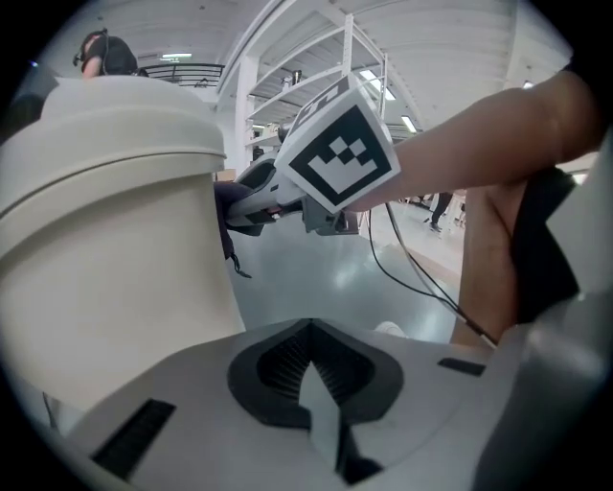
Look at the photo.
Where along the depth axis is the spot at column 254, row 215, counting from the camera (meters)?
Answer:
0.145 m
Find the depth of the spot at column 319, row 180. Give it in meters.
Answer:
0.093 m
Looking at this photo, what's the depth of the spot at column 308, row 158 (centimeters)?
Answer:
8.0 cm
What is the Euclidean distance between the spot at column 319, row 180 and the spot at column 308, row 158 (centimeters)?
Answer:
1.7 cm
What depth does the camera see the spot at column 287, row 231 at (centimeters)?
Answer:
89.8 cm
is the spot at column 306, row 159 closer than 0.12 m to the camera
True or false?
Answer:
true
